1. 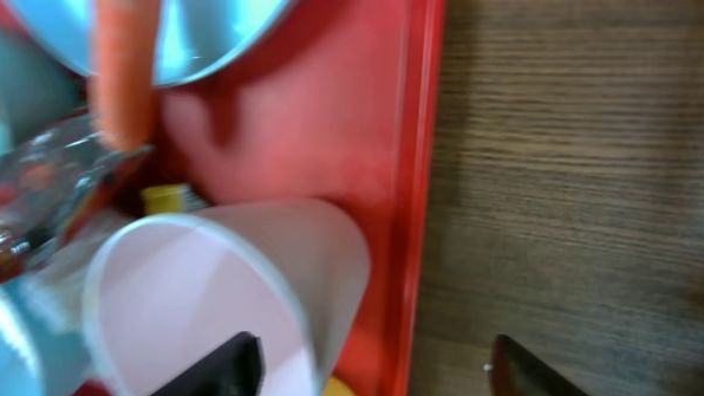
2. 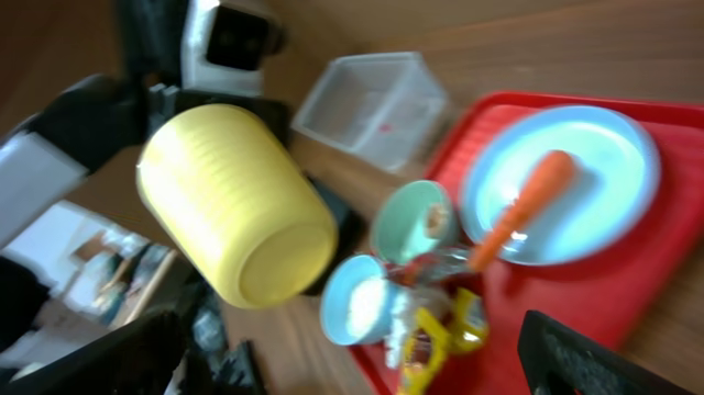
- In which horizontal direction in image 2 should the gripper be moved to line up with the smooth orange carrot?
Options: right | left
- right
